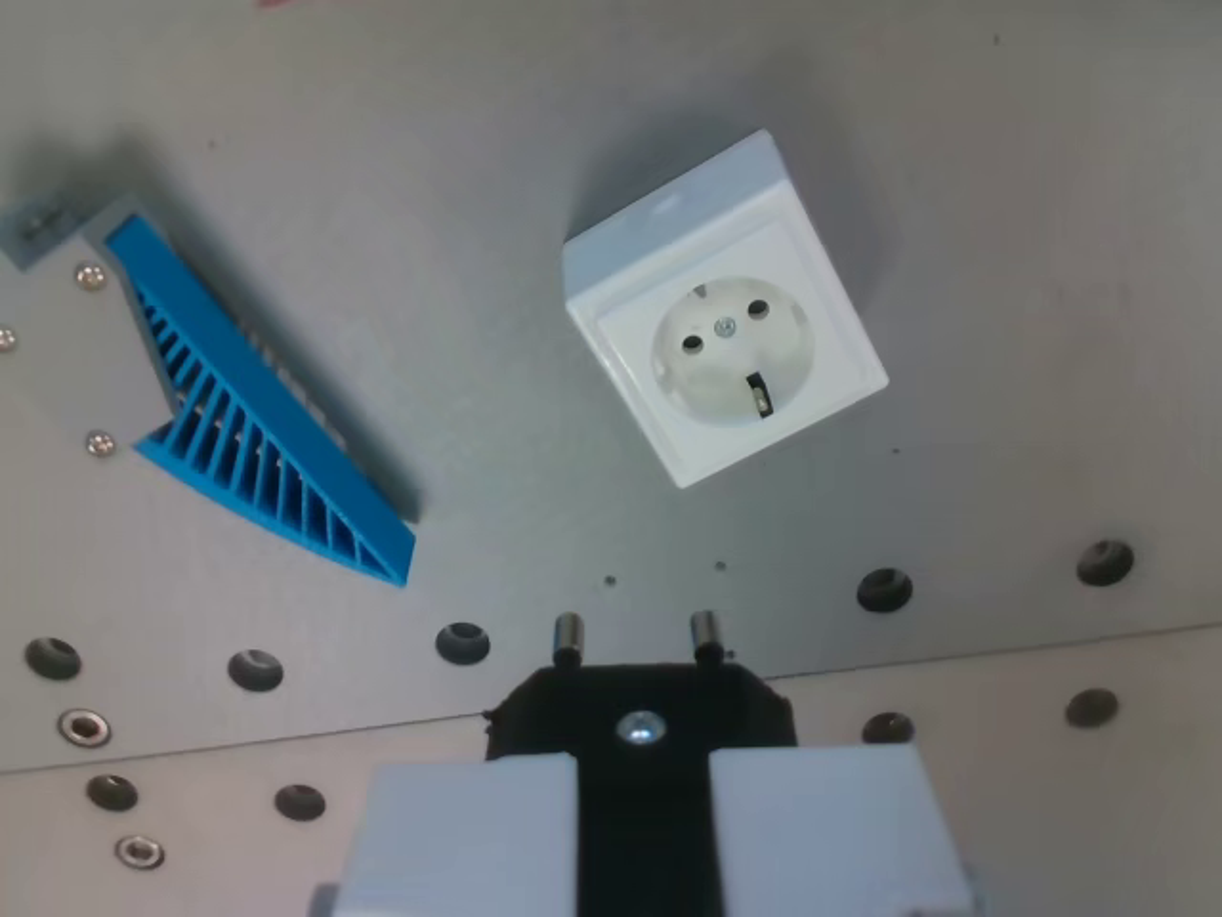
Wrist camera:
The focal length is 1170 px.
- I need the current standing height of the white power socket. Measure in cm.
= 4.8
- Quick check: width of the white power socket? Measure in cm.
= 5.8
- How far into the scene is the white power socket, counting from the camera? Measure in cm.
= 29.2
